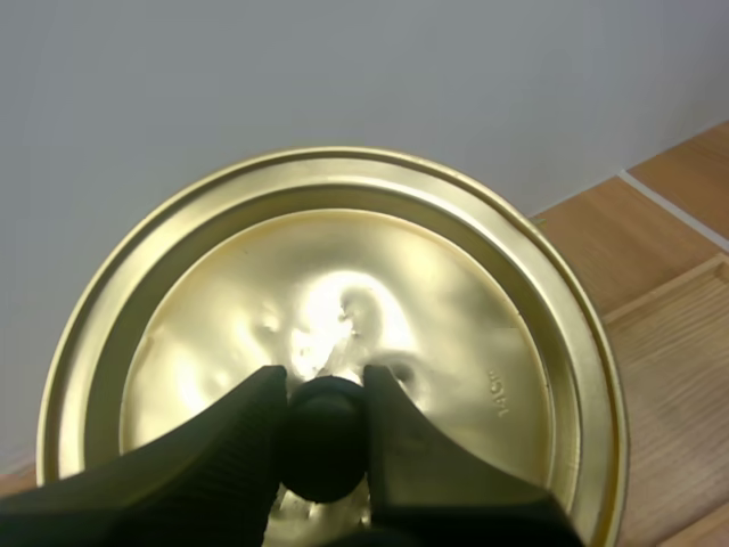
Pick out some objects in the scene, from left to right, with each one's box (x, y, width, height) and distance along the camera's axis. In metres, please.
wooden board: [536, 178, 184, 135]; 0.468 m
wooden board: [605, 255, 124, 291]; 0.384 m
wooden board: [630, 122, 99, 116]; 0.510 m

